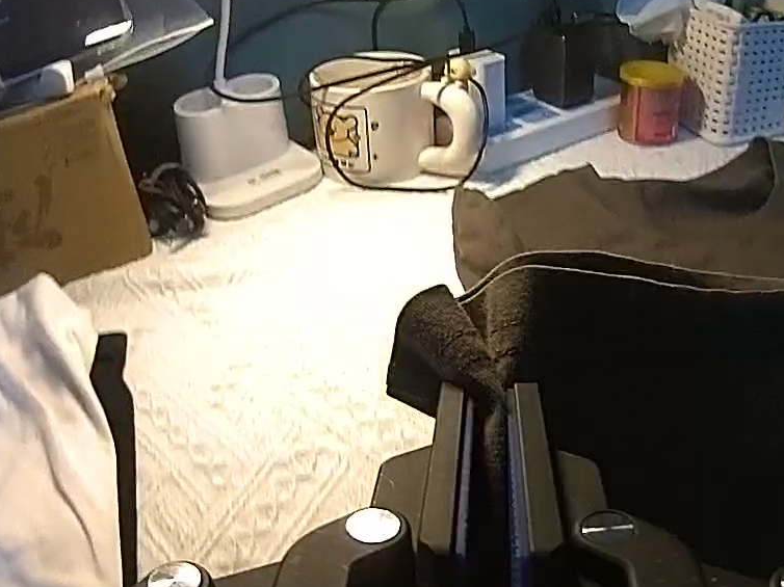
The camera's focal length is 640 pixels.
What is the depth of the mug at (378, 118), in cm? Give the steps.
Actual size ≈ 12.7 cm
Endpoints: (314, 127), (482, 105)
Apparent size = √((482 − 314)² + (127 − 105)²) = 169 px
Depth = focal length × actual size ÷ apparent size = 640 × 12.7 ÷ 169 = 48.1 cm
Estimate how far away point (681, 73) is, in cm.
52.3
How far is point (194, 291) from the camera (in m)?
0.366
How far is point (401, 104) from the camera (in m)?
0.455
